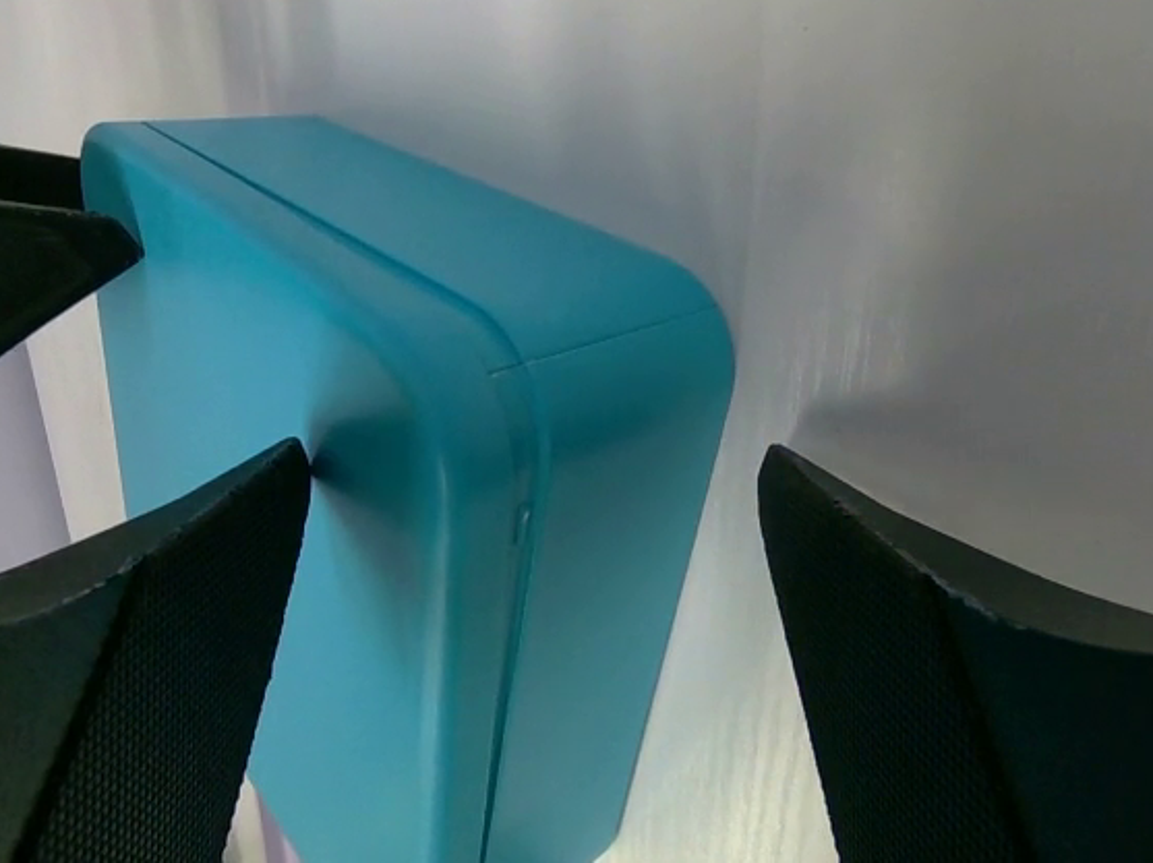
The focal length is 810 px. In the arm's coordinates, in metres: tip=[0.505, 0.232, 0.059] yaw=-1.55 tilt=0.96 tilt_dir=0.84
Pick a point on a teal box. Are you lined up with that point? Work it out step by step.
Teal box: at (586, 408)
Spot straight below the gripper: (532, 463)
Gap right in the image ≈ 0.016 m
Gap up in the image ≈ 0.015 m
Image right, in the arm's axes = (cos(yaw), sin(yaw)) = (cos(-1.55), sin(-1.55)) = (0.021, -1.000)
Image up, in the arm's axes = (-sin(yaw), cos(yaw)) = (1.000, 0.021)
Move = gap right · image right + gap up · image up = 0.016 · (0.021, -1.000) + 0.015 · (1.000, 0.021) = (0.015, -0.016) m
Goal = tip + move = (0.505, 0.232) + (0.015, -0.016) = (0.520, 0.216) m
Length of the move = √(0.015² + (-0.016)²) = 0.022 m
Lined up (within 0.02 m)? 0.022 ≥ 0.02, so no
